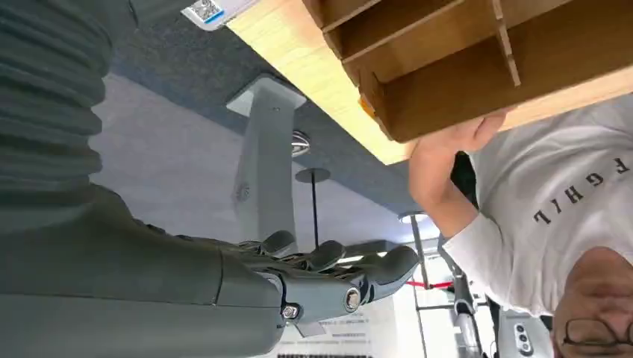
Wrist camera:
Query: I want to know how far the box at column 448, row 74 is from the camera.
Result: approximately 10.2 inches
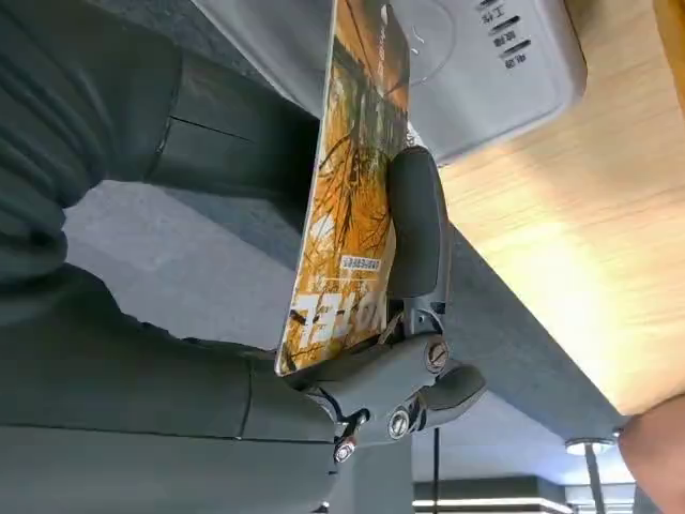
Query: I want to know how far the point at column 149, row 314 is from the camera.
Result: approximately 88.4 inches
